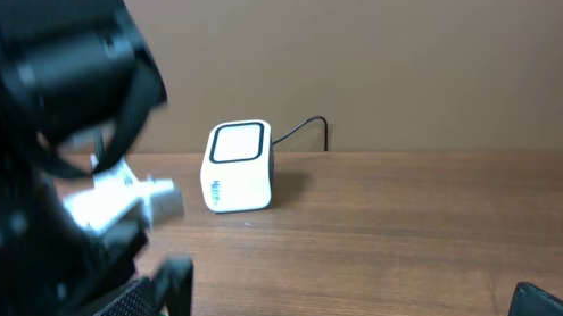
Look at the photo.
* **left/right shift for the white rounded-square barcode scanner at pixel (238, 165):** Left by 12.5 centimeters.
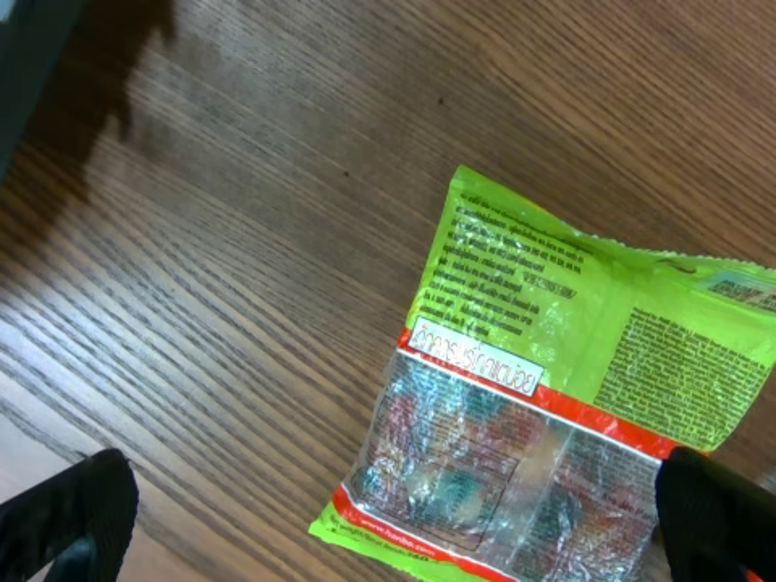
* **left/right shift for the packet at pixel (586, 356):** Right by 6.7 centimeters.
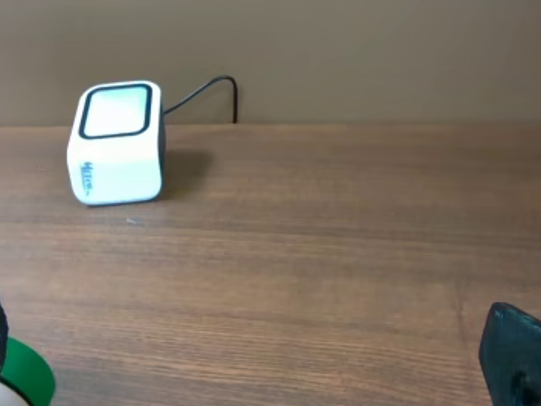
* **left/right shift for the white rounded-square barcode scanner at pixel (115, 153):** Left by 12.6 centimeters.
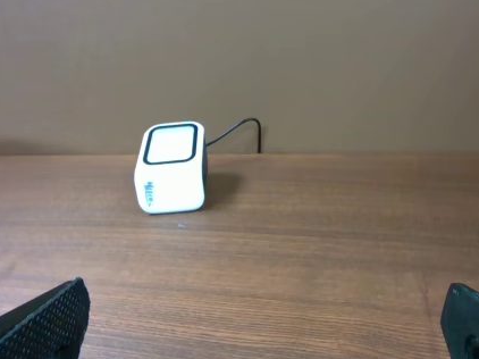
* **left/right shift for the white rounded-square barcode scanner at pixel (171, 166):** Left by 12.5 centimeters.
